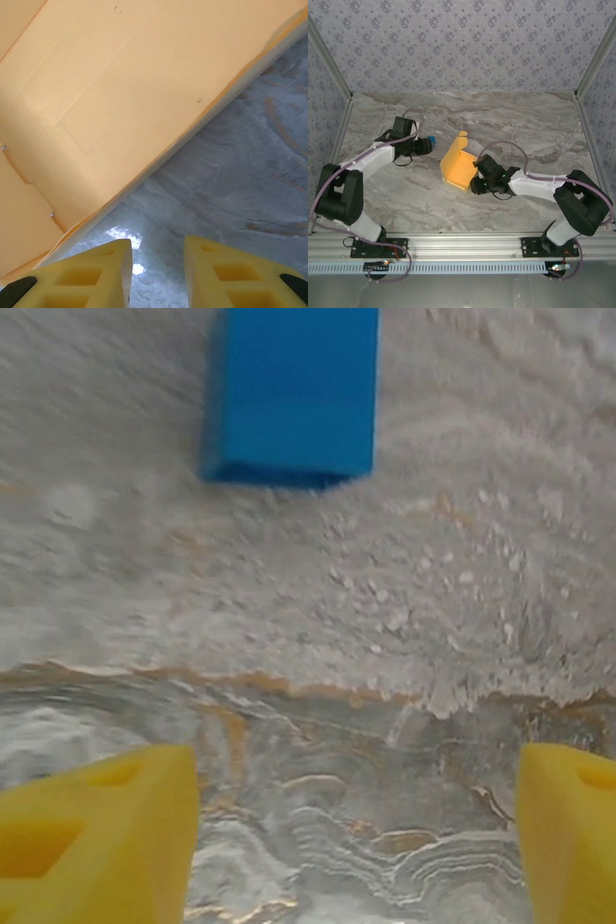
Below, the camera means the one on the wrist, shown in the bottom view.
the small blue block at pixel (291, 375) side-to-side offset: 1.3 centimeters left
